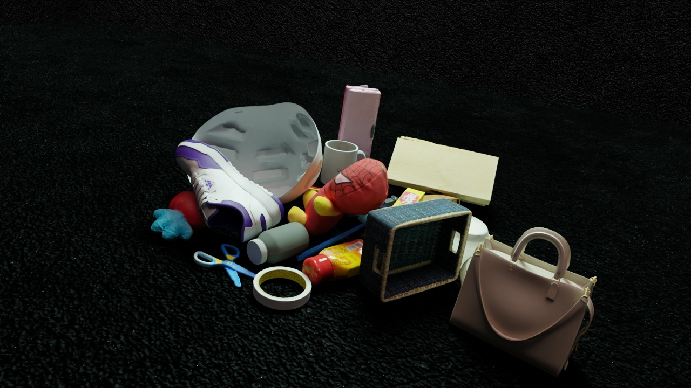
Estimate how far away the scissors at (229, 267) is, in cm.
84.0
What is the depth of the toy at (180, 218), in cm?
93.4
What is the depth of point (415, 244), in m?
0.824
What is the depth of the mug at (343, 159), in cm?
125.5
